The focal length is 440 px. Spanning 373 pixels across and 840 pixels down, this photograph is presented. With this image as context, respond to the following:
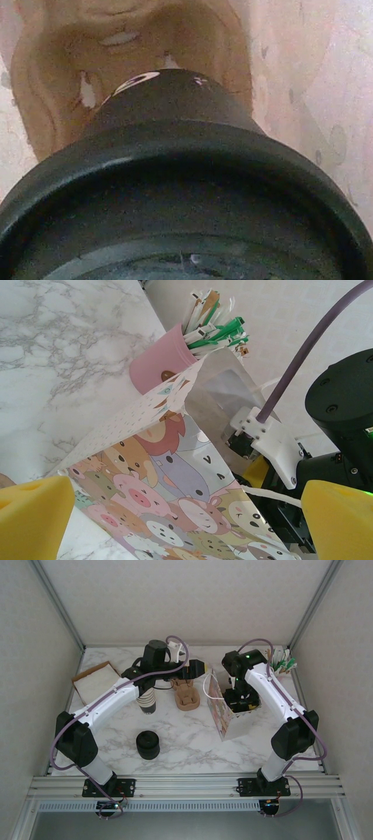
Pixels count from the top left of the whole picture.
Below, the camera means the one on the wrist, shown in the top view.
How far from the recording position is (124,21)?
0.199 m

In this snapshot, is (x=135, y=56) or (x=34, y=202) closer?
(x=34, y=202)

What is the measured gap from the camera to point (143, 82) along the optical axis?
5.43 inches

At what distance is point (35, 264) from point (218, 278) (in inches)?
1.21

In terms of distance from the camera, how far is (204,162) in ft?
0.250

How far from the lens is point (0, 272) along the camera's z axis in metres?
0.084

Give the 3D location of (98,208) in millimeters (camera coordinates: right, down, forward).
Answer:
(-15, 12, 74)

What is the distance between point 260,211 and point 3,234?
4.8 cm

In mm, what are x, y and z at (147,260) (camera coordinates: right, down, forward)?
(-6, 19, 68)

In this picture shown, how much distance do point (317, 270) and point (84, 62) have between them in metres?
0.162

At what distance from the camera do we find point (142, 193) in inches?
2.91

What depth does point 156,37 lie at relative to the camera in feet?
0.676

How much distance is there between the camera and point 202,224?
0.221 ft

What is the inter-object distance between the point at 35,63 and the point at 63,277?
0.143 metres

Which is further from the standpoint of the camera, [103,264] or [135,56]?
[135,56]

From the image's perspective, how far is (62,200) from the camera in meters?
0.079
